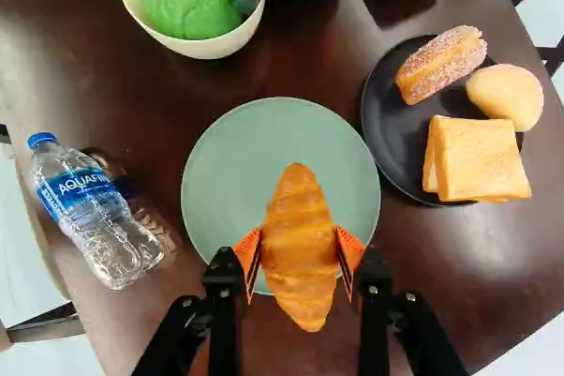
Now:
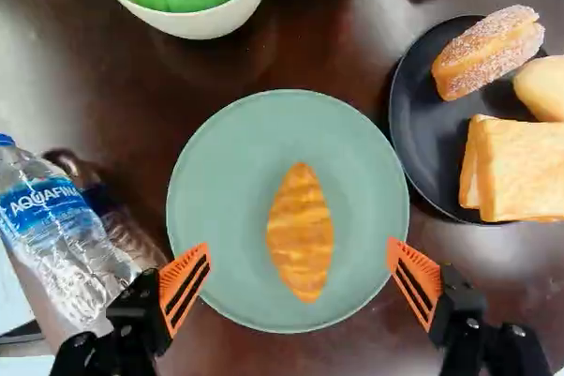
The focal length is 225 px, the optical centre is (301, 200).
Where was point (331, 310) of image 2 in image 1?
hidden
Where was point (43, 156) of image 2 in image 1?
[81, 151]
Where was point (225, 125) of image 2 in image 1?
[228, 126]
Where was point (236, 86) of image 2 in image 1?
[237, 96]
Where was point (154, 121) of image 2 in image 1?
[170, 125]
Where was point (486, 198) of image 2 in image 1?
[442, 182]
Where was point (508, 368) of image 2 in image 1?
on the gripper
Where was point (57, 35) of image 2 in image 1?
[89, 55]
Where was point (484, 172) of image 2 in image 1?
[440, 161]
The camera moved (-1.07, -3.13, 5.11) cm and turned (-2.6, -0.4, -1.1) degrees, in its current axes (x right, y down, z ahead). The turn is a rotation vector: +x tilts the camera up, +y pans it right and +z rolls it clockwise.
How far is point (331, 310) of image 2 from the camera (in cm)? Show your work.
Match in image 1: hidden, so can't triangulate
Depth by eye ≈ 24.4 cm
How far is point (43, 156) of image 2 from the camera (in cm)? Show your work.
Match in image 1: (81, 151)
Lens distortion: too large to triangulate
Depth by eye ≈ 23.1 cm
